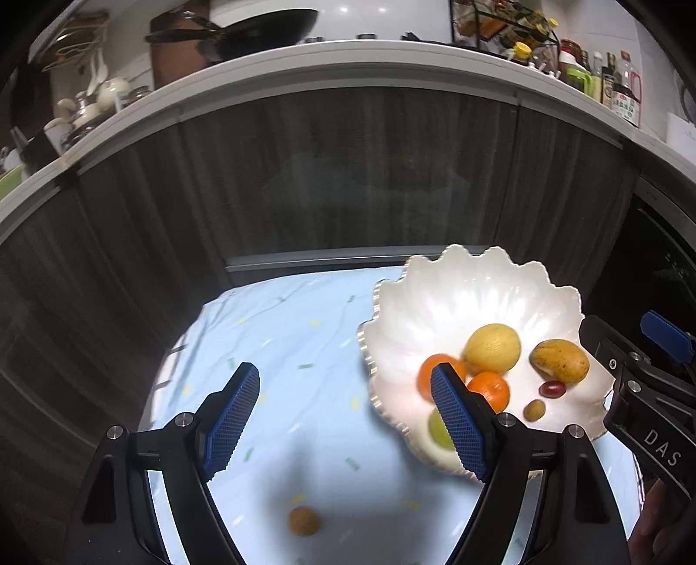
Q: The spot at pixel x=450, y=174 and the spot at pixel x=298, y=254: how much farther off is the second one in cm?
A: The spot at pixel x=298, y=254 is 12 cm farther back.
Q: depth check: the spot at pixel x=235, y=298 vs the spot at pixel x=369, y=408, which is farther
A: That would be the spot at pixel x=235, y=298.
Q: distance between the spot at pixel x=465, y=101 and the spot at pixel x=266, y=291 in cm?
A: Roughly 44 cm in a straight line.
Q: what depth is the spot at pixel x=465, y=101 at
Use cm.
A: Depth: 31 cm.
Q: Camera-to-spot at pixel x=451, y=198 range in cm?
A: It's roughly 44 cm from the lens.
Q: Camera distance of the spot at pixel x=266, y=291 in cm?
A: Close to 37 cm.
